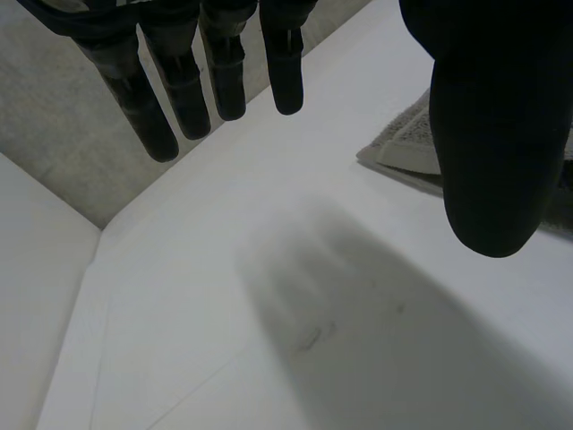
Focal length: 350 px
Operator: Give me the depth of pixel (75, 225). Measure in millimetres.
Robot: 619 mm
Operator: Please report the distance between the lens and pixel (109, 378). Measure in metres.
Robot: 0.297 m
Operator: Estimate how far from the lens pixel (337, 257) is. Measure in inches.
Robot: 9.4 in
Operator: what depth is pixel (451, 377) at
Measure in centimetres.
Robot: 14.8 cm
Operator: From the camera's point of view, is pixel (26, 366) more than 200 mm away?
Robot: yes
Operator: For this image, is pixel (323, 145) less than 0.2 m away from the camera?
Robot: no
